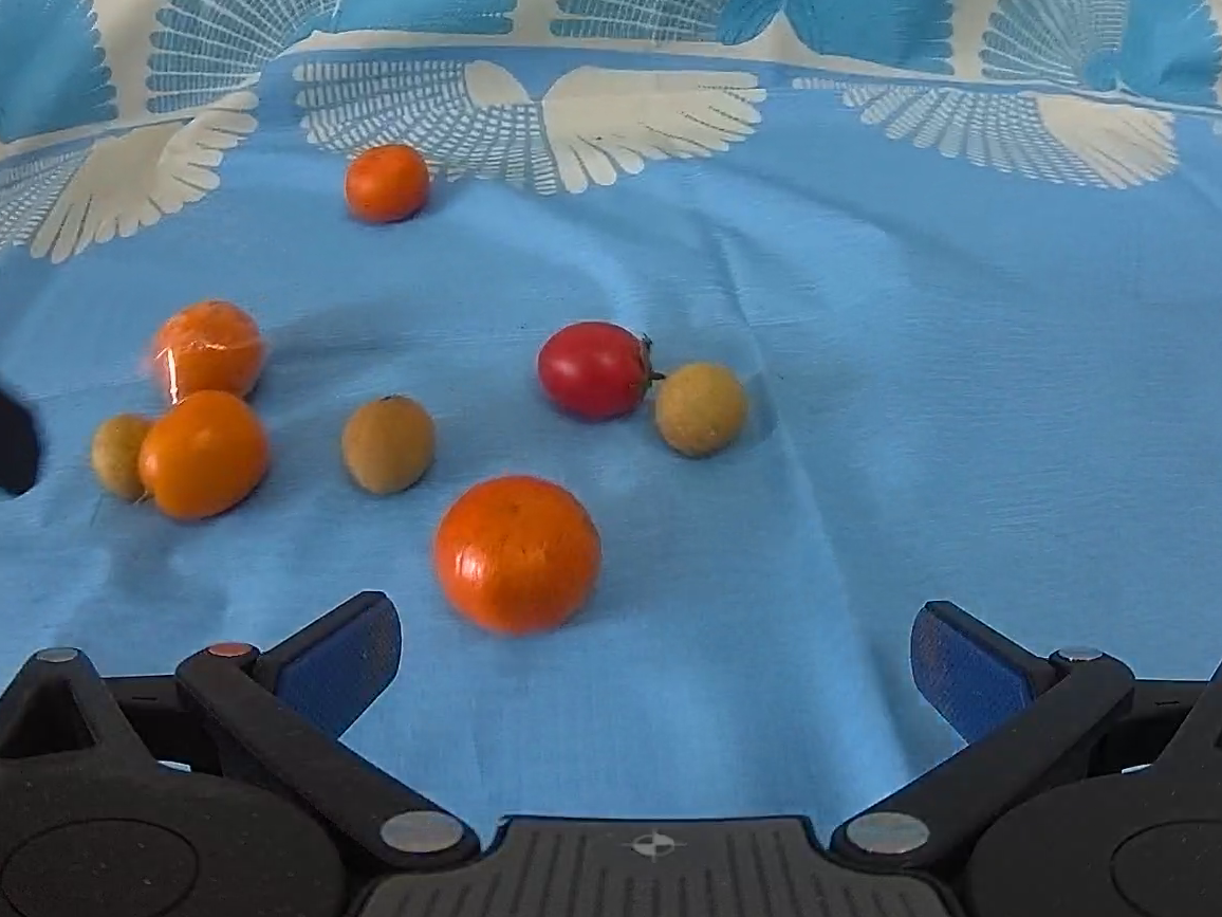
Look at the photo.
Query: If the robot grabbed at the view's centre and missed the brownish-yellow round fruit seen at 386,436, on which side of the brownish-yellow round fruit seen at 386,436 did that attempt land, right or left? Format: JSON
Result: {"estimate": "right"}
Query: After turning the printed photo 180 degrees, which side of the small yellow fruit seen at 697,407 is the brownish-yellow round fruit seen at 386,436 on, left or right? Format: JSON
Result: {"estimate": "right"}
